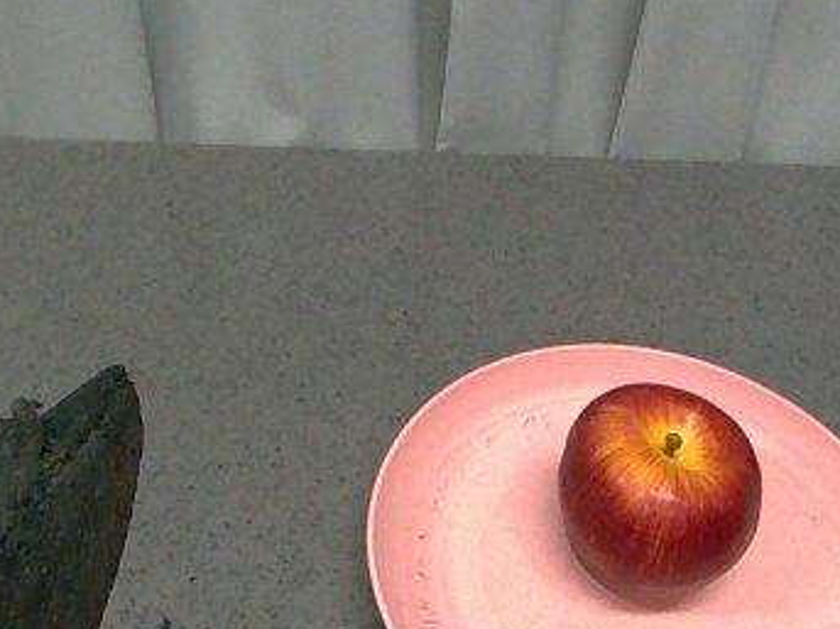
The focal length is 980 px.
Viewed in portrait after a clockwise quarter-turn, does the apple lie toward the bottom or top?
Bottom.
Starting from the middle of the photo, should the arm slide right or left to touch the apple?
Right.
